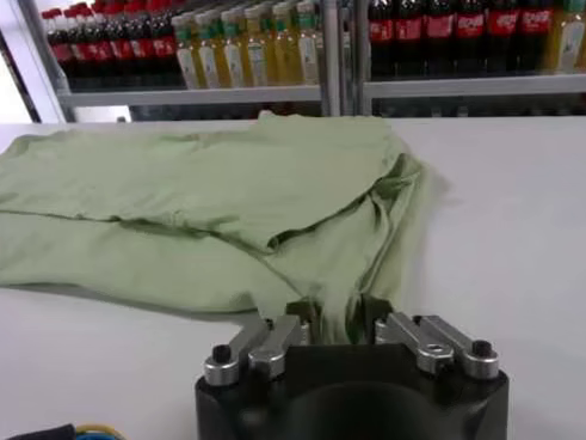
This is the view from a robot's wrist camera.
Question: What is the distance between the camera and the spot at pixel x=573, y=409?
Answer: approx. 17 cm

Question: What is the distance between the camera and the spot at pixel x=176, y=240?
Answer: approx. 34 cm

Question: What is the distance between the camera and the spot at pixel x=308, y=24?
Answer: approx. 101 cm

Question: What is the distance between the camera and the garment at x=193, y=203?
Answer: approx. 39 cm

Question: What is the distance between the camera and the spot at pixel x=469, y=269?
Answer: approx. 27 cm

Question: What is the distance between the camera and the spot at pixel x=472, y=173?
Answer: approx. 38 cm

